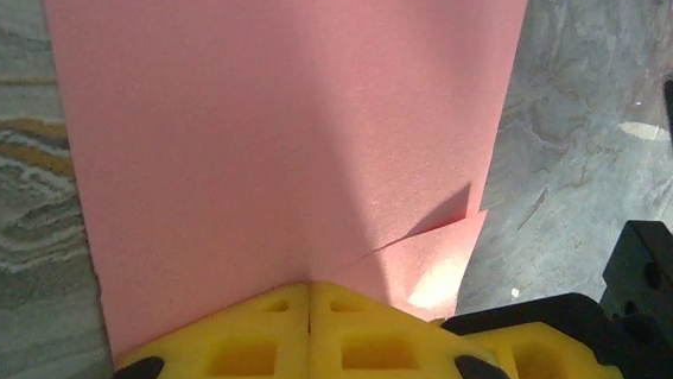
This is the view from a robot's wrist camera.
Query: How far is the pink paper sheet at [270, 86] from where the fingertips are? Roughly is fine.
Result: About 5 centimeters
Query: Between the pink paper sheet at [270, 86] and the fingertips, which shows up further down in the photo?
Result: The fingertips
